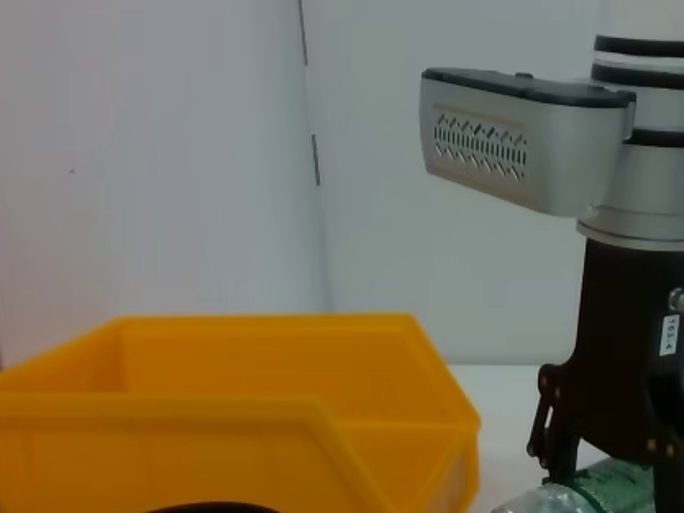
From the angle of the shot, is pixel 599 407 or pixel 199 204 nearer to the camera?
pixel 599 407

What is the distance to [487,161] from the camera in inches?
15.74

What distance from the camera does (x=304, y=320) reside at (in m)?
0.559

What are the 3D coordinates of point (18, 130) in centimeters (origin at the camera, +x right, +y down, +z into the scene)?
(-16.5, -6.5, 52.4)

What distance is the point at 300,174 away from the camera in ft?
2.750

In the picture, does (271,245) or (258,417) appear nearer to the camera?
(258,417)

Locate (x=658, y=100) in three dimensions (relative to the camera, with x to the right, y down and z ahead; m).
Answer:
(0.122, -0.060, 0.381)

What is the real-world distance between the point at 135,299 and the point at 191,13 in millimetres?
201

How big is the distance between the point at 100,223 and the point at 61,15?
0.384ft

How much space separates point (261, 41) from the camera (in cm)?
77.5

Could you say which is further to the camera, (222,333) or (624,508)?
(222,333)

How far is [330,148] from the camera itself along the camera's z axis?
0.856 meters

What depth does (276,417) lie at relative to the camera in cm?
42.2

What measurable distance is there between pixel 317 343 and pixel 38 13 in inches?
9.02

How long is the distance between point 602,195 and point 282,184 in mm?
448

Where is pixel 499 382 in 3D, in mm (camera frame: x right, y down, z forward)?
(126, 102, 797)

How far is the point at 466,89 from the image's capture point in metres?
0.403

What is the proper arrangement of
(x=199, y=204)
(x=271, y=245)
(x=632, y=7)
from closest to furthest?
(x=632, y=7) < (x=199, y=204) < (x=271, y=245)

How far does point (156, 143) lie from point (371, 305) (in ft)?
0.995

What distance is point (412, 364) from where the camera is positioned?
0.545 meters

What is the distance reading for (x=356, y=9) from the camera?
0.819 m

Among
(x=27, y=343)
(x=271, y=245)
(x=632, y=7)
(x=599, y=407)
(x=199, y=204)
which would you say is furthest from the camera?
(x=271, y=245)

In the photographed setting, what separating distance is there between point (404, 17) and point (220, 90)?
18.1 centimetres
